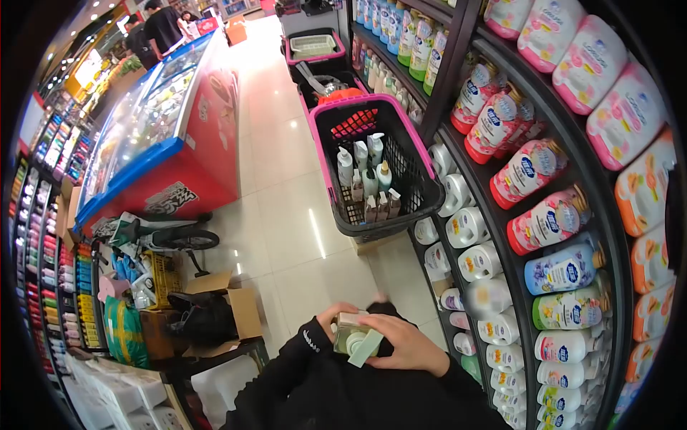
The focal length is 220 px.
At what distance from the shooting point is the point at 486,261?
59.7 cm

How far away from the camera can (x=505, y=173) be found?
1.415 ft

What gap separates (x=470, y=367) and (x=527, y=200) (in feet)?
3.024

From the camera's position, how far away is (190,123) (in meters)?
0.852

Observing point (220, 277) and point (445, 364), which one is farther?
point (220, 277)

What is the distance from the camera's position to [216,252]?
3.990ft

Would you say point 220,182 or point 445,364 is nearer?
point 445,364

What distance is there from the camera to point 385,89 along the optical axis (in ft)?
2.970

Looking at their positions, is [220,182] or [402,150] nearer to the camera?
[402,150]

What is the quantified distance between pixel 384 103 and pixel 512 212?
67.0cm

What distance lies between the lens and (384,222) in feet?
2.150

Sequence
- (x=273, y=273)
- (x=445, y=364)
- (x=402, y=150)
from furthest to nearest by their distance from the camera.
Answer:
(x=273, y=273) → (x=402, y=150) → (x=445, y=364)

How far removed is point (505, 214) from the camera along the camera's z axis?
47.2 centimetres

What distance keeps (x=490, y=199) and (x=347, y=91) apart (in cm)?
90.5

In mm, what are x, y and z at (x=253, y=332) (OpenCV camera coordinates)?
(-509, 621, 1015)

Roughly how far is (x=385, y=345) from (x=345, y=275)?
3.330 ft

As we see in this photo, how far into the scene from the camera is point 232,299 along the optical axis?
100.7 centimetres

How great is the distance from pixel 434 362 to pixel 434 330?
3.306 ft

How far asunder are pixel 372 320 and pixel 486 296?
57.6cm

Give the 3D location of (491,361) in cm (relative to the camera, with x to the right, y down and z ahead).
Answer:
(57.3, 56.2, 58.9)

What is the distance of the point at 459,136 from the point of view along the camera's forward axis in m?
0.562

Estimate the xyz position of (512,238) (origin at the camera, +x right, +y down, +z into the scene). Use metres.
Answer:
(0.416, 0.051, 0.435)

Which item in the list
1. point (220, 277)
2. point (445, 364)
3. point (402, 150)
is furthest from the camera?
point (220, 277)
